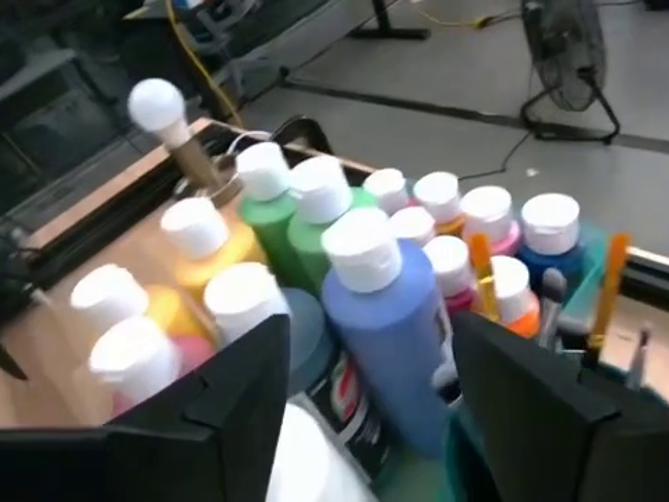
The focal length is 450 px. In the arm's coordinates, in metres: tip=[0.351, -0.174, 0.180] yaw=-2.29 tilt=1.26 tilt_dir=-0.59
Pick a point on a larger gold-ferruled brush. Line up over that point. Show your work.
Larger gold-ferruled brush: at (481, 250)
Going straight down, the gripper lands at: (458, 483)
Offset right in the image: about 0.031 m
Offset up in the image: about 0.055 m
Image right, in the arm's axes = (cos(yaw), sin(yaw)) = (cos(-2.29), sin(-2.29)) = (-0.659, -0.752)
Image up, in the arm's axes = (-sin(yaw), cos(yaw)) = (0.752, -0.659)
Move = offset right * image right + offset up * image up = 0.031 * (-0.659, -0.752) + 0.055 * (0.752, -0.659) = (0.021, -0.060) m
Goal = tip + move = (0.351, -0.174) + (0.021, -0.060) = (0.372, -0.234) m
Length of the move = sqrt(0.021^2 + (-0.060)^2) = 0.064 m
Lined up to begin with (within 0.02 m)? 0.064 >= 0.02, so no
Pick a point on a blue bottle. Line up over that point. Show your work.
Blue bottle: at (381, 299)
Going straight down, the gripper lands at: (458, 483)
Offset right in the image: about -0.011 m
Offset up in the image: about 0.055 m
Image right, in the arm's axes = (cos(yaw), sin(yaw)) = (cos(-2.29), sin(-2.29)) = (-0.659, -0.752)
Image up, in the arm's axes = (-sin(yaw), cos(yaw)) = (0.752, -0.659)
Move = offset right * image right + offset up * image up = -0.011 * (-0.659, -0.752) + 0.055 * (0.752, -0.659) = (0.049, -0.028) m
Goal = tip + move = (0.351, -0.174) + (0.049, -0.028) = (0.400, -0.202) m
Length of the move = sqrt(0.049^2 + (-0.028)^2) = 0.056 m
Lined up to begin with (within 0.02 m)? 0.056 >= 0.02, so no
